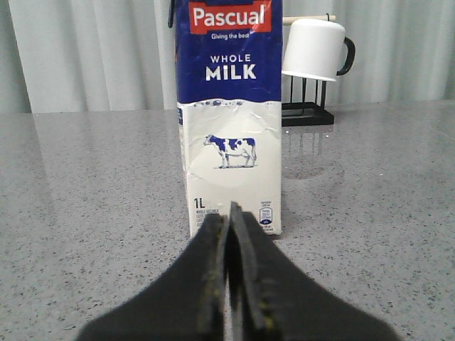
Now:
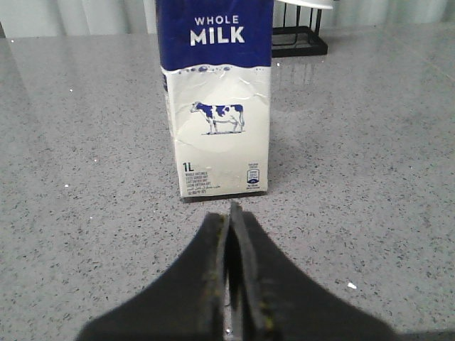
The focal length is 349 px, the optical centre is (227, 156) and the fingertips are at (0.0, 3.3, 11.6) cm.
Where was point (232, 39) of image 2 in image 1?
[245, 75]
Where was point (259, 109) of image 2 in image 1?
[271, 143]
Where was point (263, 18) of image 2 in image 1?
[273, 56]
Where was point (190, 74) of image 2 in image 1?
[204, 107]
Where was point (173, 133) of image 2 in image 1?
[185, 167]
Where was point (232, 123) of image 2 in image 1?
[244, 157]
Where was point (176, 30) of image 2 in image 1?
[193, 66]
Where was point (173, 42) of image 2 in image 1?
[190, 77]
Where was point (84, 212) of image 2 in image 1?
[89, 254]
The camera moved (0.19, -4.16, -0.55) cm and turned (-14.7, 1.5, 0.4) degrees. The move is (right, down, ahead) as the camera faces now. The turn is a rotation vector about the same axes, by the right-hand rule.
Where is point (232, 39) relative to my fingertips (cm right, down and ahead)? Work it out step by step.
Match in image 1: (245, 75)
Lens distortion: small
With the camera's turn undone = (245, 75) rotated by (14.7, -1.5, -0.4) degrees = (236, -28)
Shift in y = -28 − 39 = -67 px
Pixels from centre = -28 − 156 = -184 px
Depth = (focal length × move down − pixels from centre × move ahead) ÷ shift = (349 × (-4.16) − (-184) × (-0.55)) ÷ (-67) = (-1451.84 − 101.2) ÷ (-67) = -1553.04 ÷ (-67) = 23.2 cm
Right of the camera = (x − centre x) × depth ÷ focal length = (232 − 227) × 23.2 ÷ 349 = 0.3 cm
Down from the camera = (y − centre y) × depth ÷ focal length = (39 − 156) × 23.2 ÷ 349 = -7.8 cm
From the fingertips = (right, down, depth) − fingertips = (0.3, -7.8, 23.2) − (0.0, 3.3, 11.6) = (0.3, -11.1, 11.6) cm
If I closed now, would that point be between the fingertips? no
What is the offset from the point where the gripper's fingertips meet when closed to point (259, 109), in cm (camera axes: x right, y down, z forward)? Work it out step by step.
Match in image 1: (271, 143)
Lens distortion: small
With the camera's turn undone = (271, 143) rotated by (14.7, -1.5, -0.4) degrees = (263, 50)
Shift in y = 50 − 109 = -59 px
Pixels from centre = 50 − 156 = -106 px
Depth = (focal length × move down − pixels from centre × move ahead) ÷ shift = (349 × (-4.16) − (-106) × (-0.55)) ÷ (-59) = (-1451.84 − 58.3) ÷ (-59) = -1510.14 ÷ (-59) = 25.6 cm
Right of the camera = (x − centre x) × depth ÷ focal length = (259 − 227) × 25.6 ÷ 349 = 2.3 cm
Down from the camera = (y − centre y) × depth ÷ focal length = (109 − 156) × 25.6 ÷ 349 = -3.4 cm
From the fingertips = (right, down, depth) − fingertips = (2.3, -3.4, 25.6) − (0.0, 3.3, 11.6) = (2.3, -6.7, 14.0) cm
If I closed now, would that point be between the fingertips? no
